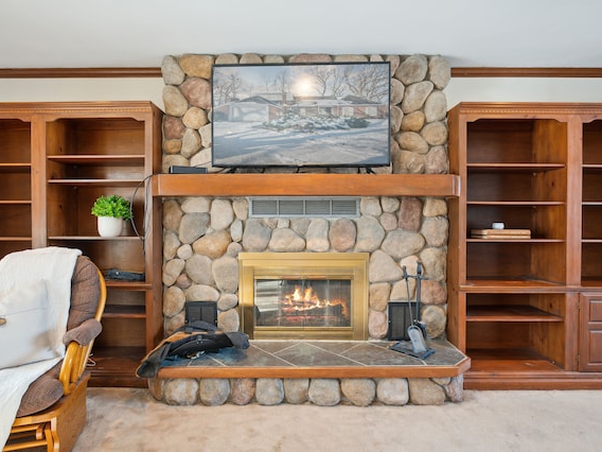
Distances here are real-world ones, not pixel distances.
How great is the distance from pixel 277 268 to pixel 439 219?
1.33m

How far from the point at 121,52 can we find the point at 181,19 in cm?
75

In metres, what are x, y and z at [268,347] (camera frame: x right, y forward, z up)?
(-0.24, 2.75, -0.90)

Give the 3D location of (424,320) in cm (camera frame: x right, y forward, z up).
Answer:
(96, 292, -74)

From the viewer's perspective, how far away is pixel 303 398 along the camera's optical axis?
242 cm

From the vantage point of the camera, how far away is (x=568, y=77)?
125 inches

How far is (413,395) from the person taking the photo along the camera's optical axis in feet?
8.01

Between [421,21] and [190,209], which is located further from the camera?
[190,209]

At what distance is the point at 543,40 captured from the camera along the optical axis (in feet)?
8.92

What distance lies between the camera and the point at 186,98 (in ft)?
9.52

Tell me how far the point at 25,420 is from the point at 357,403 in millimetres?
1822

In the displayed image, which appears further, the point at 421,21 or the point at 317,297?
the point at 317,297

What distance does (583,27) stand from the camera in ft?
8.30

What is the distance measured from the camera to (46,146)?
2.73m

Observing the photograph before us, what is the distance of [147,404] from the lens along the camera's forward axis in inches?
95.0

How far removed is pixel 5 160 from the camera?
3124 mm

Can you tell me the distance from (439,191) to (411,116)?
674 millimetres

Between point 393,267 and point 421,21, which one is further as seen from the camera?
point 393,267

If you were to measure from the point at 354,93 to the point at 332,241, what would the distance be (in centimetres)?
113

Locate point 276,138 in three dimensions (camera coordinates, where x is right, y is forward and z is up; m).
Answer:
(-0.19, 2.80, 0.66)

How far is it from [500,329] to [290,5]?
9.87 ft
